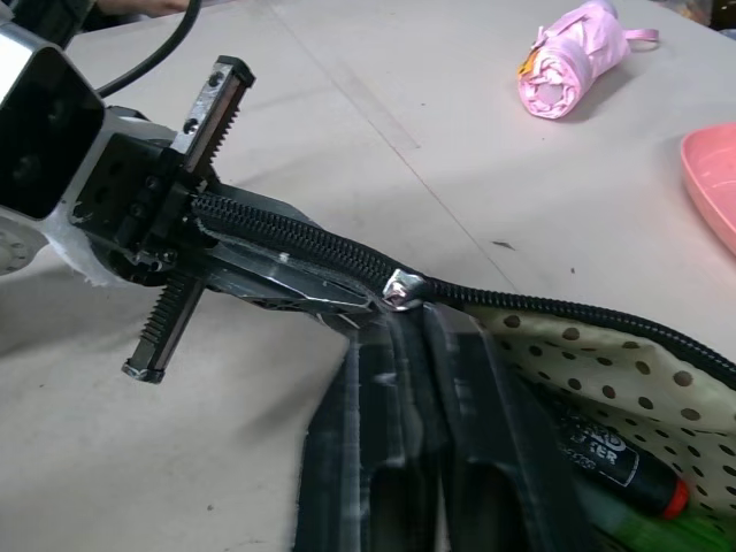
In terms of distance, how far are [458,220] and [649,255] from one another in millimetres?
126

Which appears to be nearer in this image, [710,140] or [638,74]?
[710,140]

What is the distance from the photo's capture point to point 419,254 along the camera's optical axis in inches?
11.85

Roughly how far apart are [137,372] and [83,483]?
0.108m

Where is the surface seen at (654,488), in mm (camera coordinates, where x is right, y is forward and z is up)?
(100, 155, -73)

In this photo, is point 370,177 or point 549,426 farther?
point 370,177

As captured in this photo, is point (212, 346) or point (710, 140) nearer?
point (212, 346)

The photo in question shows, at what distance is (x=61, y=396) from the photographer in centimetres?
24.3

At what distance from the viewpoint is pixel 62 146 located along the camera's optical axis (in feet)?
0.413

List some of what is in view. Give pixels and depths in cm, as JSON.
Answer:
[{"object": "red marker", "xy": [620, 464], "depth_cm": 15.6}]

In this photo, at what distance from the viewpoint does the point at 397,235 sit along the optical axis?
0.311 m

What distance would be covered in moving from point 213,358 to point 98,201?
0.134 meters

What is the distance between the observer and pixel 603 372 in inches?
4.30

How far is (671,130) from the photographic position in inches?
14.93

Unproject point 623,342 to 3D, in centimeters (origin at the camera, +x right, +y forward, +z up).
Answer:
(5.7, 10.0, -1.5)

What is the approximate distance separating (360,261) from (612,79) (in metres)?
0.443

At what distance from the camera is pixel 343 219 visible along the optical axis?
318 mm

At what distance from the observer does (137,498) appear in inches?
8.39
